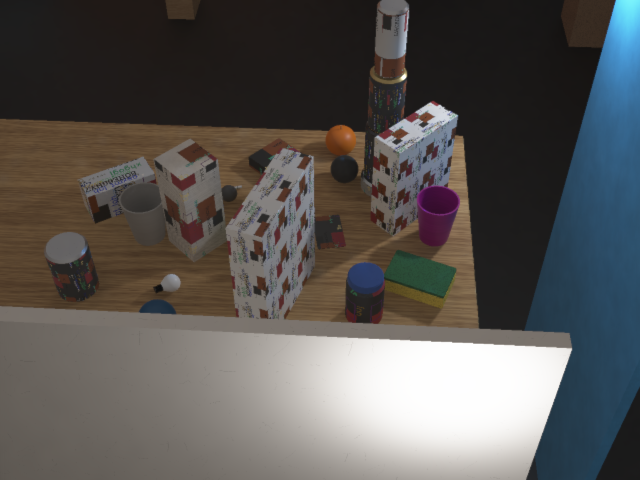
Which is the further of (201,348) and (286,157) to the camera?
(286,157)

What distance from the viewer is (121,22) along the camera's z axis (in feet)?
11.434

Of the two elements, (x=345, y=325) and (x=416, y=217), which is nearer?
(x=345, y=325)

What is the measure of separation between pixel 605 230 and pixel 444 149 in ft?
1.113

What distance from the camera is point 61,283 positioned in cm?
146.3

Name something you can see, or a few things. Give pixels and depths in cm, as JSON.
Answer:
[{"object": "can", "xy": [391, 38], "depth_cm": 142.5}, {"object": "box", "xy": [191, 199], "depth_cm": 146.4}]

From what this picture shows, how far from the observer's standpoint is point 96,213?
1.621m

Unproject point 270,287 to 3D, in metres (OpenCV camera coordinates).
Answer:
(-0.079, 0.076, 1.344)

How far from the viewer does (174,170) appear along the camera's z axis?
1435 millimetres

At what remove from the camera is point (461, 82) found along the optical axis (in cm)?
318.7

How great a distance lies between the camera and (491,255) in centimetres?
257.4

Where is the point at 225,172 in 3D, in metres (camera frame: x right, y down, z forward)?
(-0.194, -0.139, 1.739)

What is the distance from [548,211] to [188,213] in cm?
155.9

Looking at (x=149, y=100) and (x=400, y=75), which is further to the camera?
(x=149, y=100)

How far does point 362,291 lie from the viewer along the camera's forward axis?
4.546 feet

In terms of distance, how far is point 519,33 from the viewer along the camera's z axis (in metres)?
3.415

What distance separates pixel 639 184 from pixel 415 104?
5.748ft

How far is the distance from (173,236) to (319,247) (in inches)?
10.77
